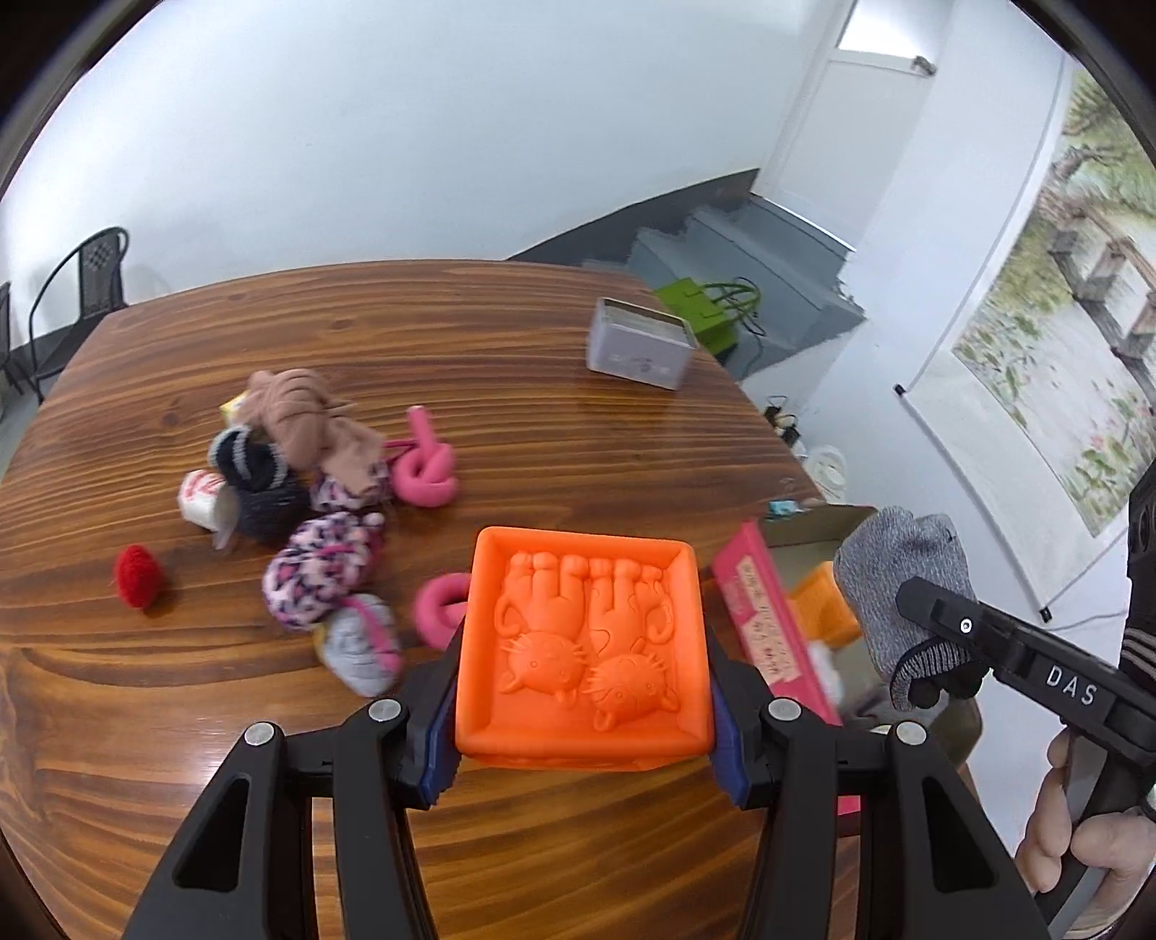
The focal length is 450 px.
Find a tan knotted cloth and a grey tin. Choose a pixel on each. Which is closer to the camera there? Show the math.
Tan knotted cloth: pixel (304, 413), depth: about 23.4 cm
Grey tin: pixel (640, 344), depth: about 44.5 cm
Depths: 23.4 < 44.5
Answer: tan knotted cloth
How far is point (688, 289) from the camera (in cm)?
122.4
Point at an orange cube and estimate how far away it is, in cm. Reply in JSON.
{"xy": [582, 642], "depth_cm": 9.2}
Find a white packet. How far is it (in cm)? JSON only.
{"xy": [203, 496], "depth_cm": 21.7}
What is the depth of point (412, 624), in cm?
24.9
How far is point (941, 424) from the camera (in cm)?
92.2
